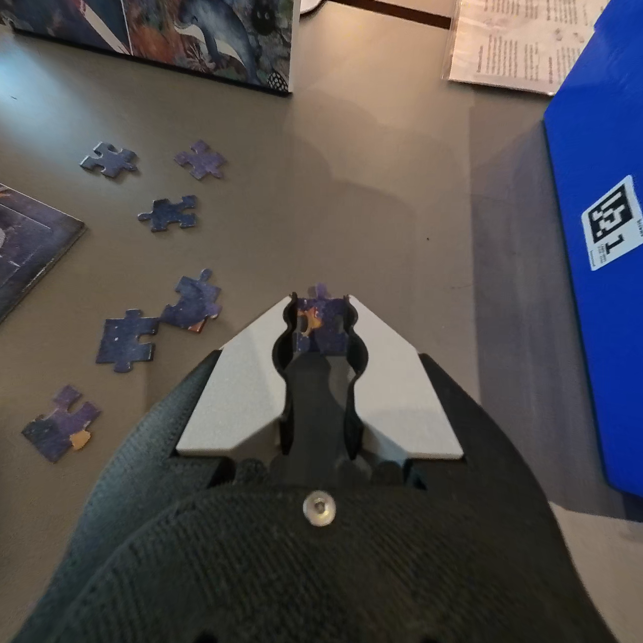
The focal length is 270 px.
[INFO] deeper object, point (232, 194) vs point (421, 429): point (232, 194)
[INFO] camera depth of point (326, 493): 5.2 cm
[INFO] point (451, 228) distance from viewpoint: 18.3 cm
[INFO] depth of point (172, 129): 21.6 cm
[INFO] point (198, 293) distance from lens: 16.8 cm
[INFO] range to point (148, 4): 21.4 cm
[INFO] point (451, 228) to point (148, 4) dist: 29.6 cm
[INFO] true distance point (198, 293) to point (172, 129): 15.1 cm
